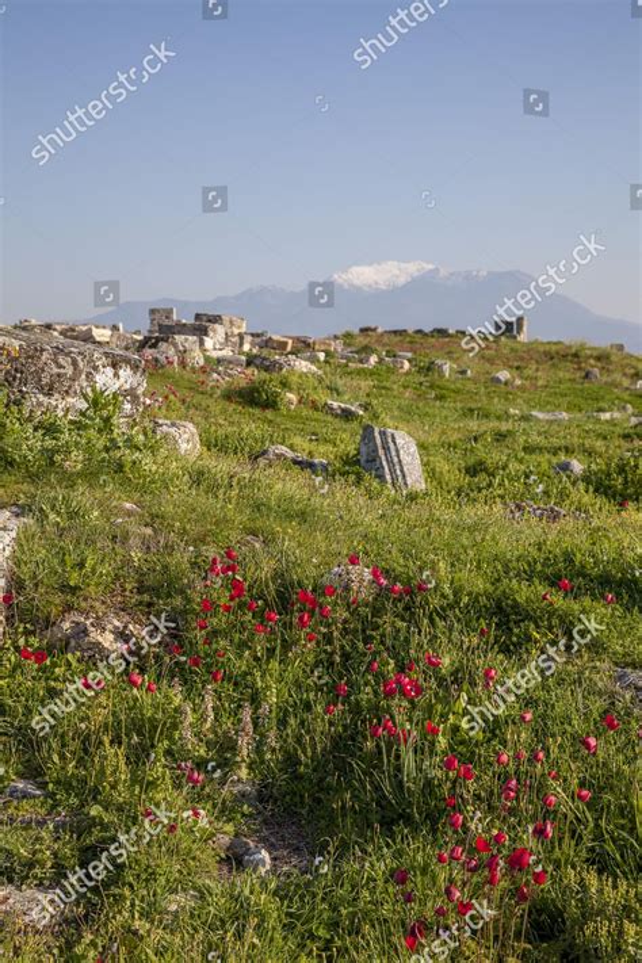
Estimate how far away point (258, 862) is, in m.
4.484
